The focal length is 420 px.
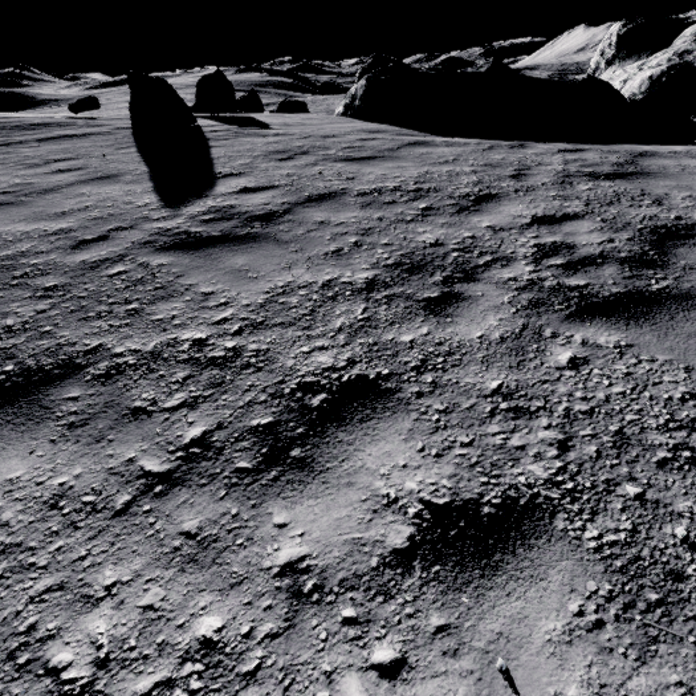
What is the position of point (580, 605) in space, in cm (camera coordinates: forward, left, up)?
(150, -86, -95)

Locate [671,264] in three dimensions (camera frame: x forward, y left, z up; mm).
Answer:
(3637, -2883, 741)

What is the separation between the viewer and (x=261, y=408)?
2532mm

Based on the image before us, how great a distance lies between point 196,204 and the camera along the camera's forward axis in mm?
5907

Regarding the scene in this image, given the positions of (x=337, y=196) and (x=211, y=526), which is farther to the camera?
(x=337, y=196)

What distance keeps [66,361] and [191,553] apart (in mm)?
2001

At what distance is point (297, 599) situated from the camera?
1623 mm

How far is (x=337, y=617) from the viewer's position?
5.11 feet

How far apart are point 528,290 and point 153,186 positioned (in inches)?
235

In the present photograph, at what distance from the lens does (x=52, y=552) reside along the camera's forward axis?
6.20 ft

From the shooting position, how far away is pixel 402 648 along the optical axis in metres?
1.45

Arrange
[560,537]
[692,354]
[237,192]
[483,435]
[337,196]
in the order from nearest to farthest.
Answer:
[560,537], [483,435], [692,354], [337,196], [237,192]

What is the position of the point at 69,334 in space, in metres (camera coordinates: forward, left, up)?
(3.42, 2.15, 0.10)

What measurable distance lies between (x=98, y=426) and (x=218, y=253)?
2454 mm

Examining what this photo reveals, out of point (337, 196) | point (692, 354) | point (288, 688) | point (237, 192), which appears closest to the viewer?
point (288, 688)

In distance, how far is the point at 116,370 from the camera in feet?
9.75

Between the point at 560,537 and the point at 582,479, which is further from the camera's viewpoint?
the point at 582,479

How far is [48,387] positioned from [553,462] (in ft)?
10.2

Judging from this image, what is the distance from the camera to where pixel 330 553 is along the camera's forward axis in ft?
5.78

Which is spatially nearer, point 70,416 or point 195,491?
point 195,491

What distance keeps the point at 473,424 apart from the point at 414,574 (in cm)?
90

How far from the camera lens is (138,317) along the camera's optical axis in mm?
3562

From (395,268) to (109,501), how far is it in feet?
9.46
